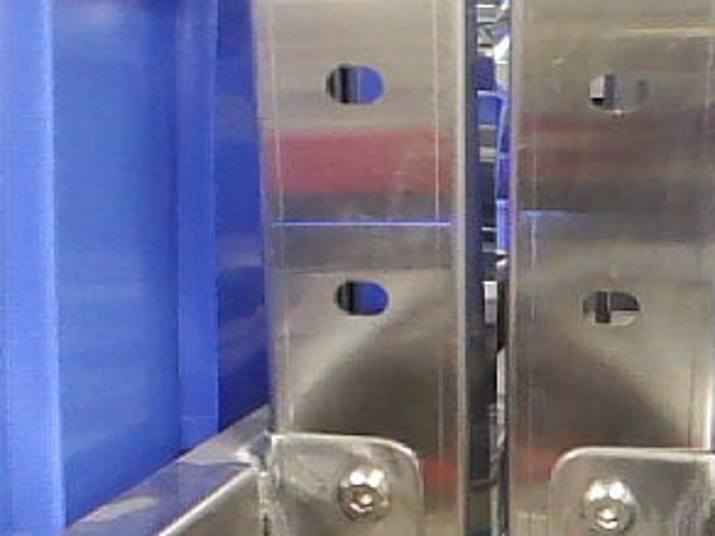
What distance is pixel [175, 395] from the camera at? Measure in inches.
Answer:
13.2 in
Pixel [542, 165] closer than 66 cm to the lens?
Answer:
yes
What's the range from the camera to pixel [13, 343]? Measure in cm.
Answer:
25.1 cm
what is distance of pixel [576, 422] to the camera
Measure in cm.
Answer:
29.3 cm
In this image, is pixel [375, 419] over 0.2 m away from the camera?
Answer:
yes
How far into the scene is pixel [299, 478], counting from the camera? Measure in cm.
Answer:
30.5 cm
